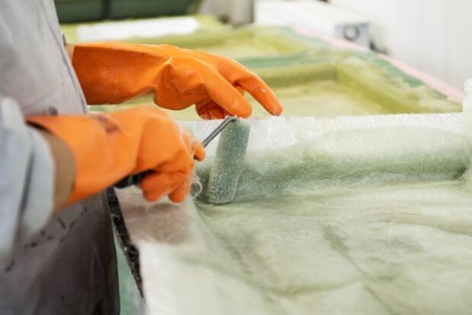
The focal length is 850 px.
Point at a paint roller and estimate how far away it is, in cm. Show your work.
Position in the image: (220, 164)
Opposite edges: (118, 187), (248, 143)
Apparent size = √((248 − 118)² + (187 − 143)²) = 137 px
True size ≈ 17.1 cm
Depth = focal length × true size / apparent size = 850 × 17.1 / 137 = 106.1 cm
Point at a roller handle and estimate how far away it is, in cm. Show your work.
Position in the image: (143, 174)
Opposite edges: (117, 188), (236, 119)
Apparent size = √((236 − 117)² + (188 − 119)²) = 138 px
True size ≈ 15.0 cm
Depth = focal length × true size / apparent size = 850 × 15.0 / 138 = 92.4 cm
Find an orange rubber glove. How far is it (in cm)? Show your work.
Position in the image: (168, 78)
Opposite edges: (72, 62), (277, 99)
Apparent size = √((277 − 72)² + (99 − 62)²) = 208 px
True size ≈ 28.7 cm
Depth = focal length × true size / apparent size = 850 × 28.7 / 208 = 117.3 cm
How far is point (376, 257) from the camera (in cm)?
97.4
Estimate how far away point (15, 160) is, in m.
0.793
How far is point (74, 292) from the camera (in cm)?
103.5
